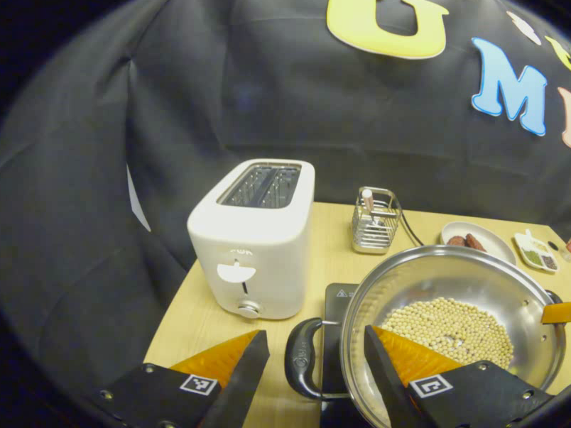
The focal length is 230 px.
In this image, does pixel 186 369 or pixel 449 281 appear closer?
pixel 186 369

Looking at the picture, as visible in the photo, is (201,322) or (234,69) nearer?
(201,322)

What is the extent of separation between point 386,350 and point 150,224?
2.716ft

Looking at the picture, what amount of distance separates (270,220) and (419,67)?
0.557 meters

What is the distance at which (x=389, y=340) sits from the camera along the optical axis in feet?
0.358

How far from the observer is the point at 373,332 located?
123 mm

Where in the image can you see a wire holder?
(374, 221)

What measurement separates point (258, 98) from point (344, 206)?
0.383 metres

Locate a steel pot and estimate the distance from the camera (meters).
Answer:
(454, 282), 0.218 meters

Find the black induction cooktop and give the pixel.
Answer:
(336, 295)

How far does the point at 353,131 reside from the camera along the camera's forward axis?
19.66 inches

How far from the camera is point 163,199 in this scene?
0.651 metres

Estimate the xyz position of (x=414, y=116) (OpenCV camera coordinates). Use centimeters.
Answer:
(30.8, -28.5, 44.9)

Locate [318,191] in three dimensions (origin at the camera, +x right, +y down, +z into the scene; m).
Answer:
(0.087, -0.069, 0.597)

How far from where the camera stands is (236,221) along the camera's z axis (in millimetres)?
212

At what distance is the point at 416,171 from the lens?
1.727 feet

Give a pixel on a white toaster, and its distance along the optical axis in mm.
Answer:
(255, 239), 201 mm

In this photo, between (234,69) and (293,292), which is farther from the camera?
(234,69)

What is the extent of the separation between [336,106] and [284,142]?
0.163m

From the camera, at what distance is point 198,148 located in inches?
21.95

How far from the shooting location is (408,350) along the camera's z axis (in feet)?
0.303
